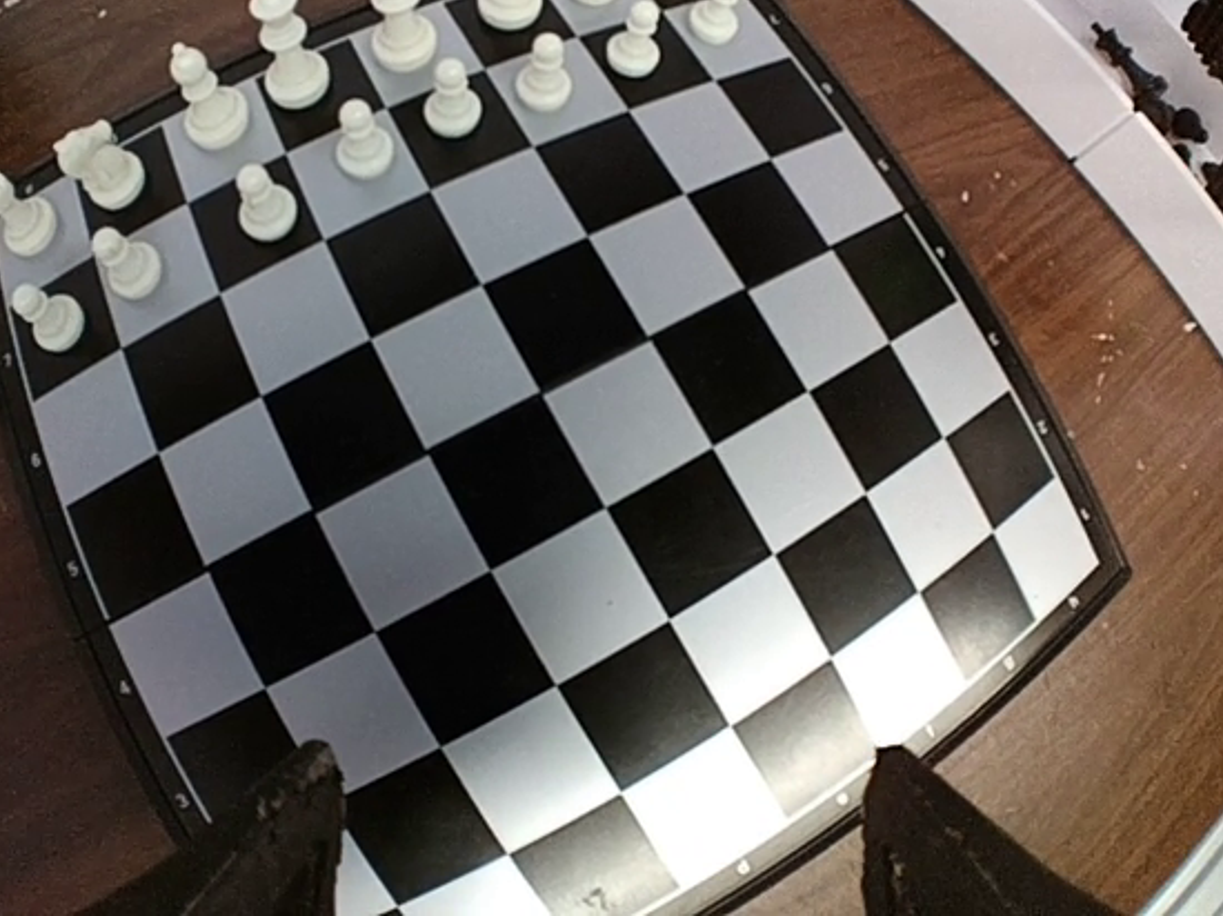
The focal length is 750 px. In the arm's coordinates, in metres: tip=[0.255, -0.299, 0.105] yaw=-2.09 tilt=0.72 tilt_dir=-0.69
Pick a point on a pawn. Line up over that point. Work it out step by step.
Pawn: pixel (368, 147)
Where the gripper would land: (557, 718)
Gap right in the image: about -0.055 m
Gap up in the image: about 0.143 m
Image right, in the arm's axes = (cos(yaw), sin(yaw)) = (cos(-2.09), sin(-2.09)) = (-0.496, -0.868)
Image up, in the arm's axes = (-sin(yaw), cos(yaw)) = (0.868, -0.496)
Move = gap right * image right + gap up * image up = -0.055 * (-0.496, -0.868) + 0.143 * (0.868, -0.496) = (0.151, -0.023) m
Target = tip + move = (0.255, -0.299) + (0.151, -0.023) = (0.406, -0.322) m
Length of the move = sqrt(0.151^2 + (-0.023)^2) = 0.153 m
Lined up to begin with (within 0.02 m)? 0.153 >= 0.02, so no
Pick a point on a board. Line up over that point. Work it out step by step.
Board: pixel (614, 481)
Where the gripper would land: (557, 718)
Gap right in the image: about 0.013 m
Gap up in the image: about 0.058 m
Image right, in the arm's axes = (cos(yaw), sin(yaw)) = (cos(-2.09), sin(-2.09)) = (-0.496, -0.868)
Image up, in the arm's axes = (-sin(yaw), cos(yaw)) = (0.868, -0.496)
Move = gap right * image right + gap up * image up = 0.013 * (-0.496, -0.868) + 0.058 * (0.868, -0.496) = (0.044, -0.040) m
Target = tip + move = (0.255, -0.299) + (0.044, -0.040) = (0.299, -0.339) m
Length of the move = sqrt(0.044^2 + (-0.040)^2) = 0.059 m
Lined up to begin with (within 0.02 m)? 0.059 >= 0.02, so no
